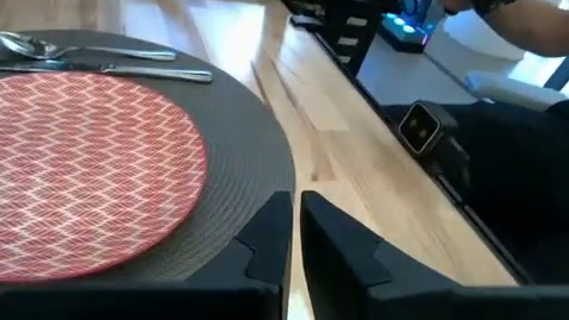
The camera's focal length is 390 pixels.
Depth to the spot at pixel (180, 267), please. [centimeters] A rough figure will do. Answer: 25 cm
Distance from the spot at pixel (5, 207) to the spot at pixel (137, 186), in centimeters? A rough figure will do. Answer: 9 cm
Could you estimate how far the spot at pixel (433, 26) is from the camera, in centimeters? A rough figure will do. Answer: 259 cm
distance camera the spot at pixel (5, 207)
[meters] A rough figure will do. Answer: 0.24 m
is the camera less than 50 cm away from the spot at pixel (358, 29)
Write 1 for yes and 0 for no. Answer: 0
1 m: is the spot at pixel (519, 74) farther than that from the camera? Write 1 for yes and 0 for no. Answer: 1
